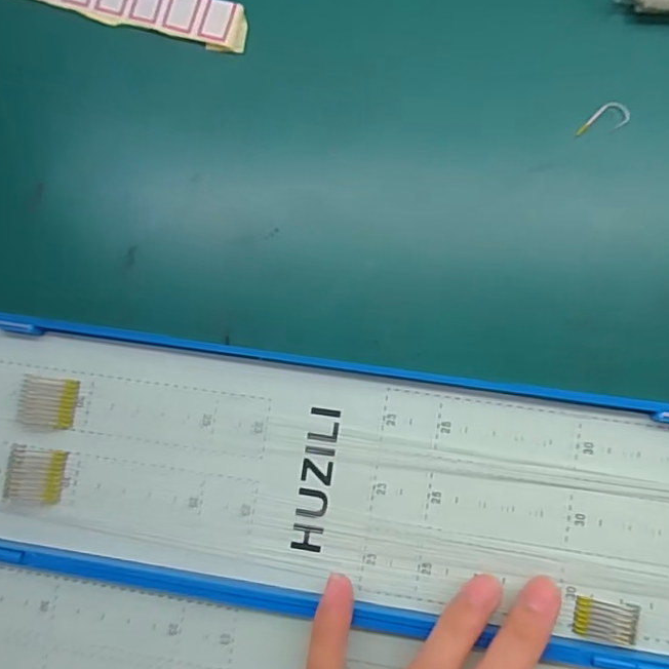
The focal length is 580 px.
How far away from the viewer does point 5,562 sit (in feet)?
0.73

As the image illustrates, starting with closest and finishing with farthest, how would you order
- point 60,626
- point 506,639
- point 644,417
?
point 506,639 → point 644,417 → point 60,626

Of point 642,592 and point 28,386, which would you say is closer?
point 642,592

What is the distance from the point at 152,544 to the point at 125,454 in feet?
0.12

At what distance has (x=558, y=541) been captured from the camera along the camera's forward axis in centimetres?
19.5

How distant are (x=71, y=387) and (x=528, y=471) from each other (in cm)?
17.4

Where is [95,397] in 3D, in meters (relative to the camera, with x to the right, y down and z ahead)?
(-0.090, 0.026, 0.230)

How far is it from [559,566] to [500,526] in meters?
0.03

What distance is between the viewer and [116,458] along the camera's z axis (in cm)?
22.6

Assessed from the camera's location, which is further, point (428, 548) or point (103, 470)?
point (103, 470)

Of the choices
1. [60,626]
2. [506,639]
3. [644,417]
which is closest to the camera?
[506,639]

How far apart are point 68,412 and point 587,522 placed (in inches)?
7.73

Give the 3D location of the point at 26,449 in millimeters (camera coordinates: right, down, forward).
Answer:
(-116, 46, 228)

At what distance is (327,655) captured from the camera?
186 millimetres

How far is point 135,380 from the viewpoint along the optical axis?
227mm

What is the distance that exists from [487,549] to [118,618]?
5.53 inches

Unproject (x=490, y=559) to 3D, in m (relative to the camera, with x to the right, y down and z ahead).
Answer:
(0.056, 0.081, 0.197)

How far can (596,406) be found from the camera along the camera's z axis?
200mm

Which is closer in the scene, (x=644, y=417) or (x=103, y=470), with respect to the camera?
(x=644, y=417)

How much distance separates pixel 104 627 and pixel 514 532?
15.7 cm

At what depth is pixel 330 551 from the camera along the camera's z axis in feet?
0.68

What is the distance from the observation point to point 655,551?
0.19m

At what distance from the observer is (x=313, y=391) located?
217mm
